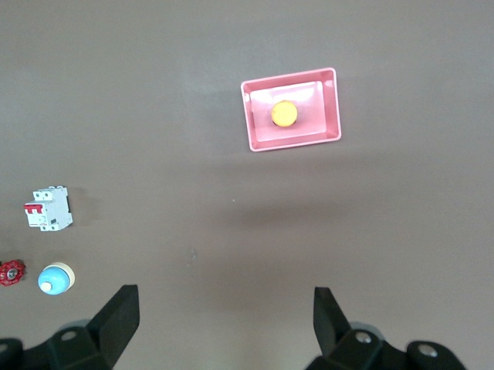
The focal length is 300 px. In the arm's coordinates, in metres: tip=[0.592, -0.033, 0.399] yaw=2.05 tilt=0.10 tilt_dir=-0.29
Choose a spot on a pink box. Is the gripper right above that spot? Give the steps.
Pink box: at (289, 76)
Where the gripper would land: (255, 177)
Error right in the picture ≈ 0.057 m
Error up in the picture ≈ 0.170 m
Picture right, in the arm's axes = (cos(yaw), sin(yaw)) = (cos(2.05), sin(2.05)) = (-0.461, 0.887)
Picture up, in the arm's axes = (-sin(yaw), cos(yaw)) = (-0.887, -0.461)
Move = error right × picture right + error up × picture up = 0.057 × (-0.461, 0.887) + 0.170 × (-0.887, -0.461) = (-0.177, -0.028) m
Goal = tip + move = (0.592, -0.033) + (-0.177, -0.028) = (0.415, -0.061) m
Distance to move = √((-0.177)² + (-0.028)²) = 0.179 m
Lined up (within 0.02 m)? 0.179 ≥ 0.02, so no
